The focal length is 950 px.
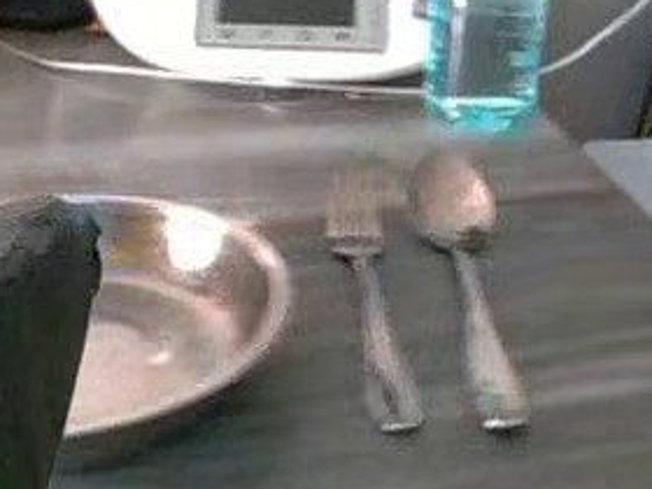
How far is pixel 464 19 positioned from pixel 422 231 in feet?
0.591

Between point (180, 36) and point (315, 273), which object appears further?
point (180, 36)

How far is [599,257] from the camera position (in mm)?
425

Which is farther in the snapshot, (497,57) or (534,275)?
(497,57)

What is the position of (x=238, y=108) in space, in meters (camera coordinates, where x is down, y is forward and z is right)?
(-0.088, 0.602, -0.056)

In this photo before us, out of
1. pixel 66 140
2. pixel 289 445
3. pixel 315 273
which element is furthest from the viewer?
pixel 66 140

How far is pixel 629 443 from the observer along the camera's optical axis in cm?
30.9

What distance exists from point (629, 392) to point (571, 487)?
58 millimetres

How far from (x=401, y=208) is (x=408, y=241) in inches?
1.45

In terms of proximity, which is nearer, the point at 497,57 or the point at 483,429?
the point at 483,429

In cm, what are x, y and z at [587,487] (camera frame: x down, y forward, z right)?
(7.3, 29.1, 7.9)

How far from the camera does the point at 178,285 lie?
36.3 cm

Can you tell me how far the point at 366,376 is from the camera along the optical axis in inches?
13.21

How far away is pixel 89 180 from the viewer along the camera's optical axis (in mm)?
483

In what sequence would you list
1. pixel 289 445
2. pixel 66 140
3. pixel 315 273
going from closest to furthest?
pixel 289 445
pixel 315 273
pixel 66 140

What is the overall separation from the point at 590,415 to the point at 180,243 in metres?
0.163

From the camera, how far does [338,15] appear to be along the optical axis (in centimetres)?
61.3

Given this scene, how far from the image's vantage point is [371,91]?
626mm

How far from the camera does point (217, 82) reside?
2.041ft

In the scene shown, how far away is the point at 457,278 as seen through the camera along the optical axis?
0.400m

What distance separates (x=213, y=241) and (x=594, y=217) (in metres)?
0.202

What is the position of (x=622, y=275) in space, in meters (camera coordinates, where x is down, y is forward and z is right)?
(0.013, 0.410, 0.127)

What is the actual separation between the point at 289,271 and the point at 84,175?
14.9 centimetres
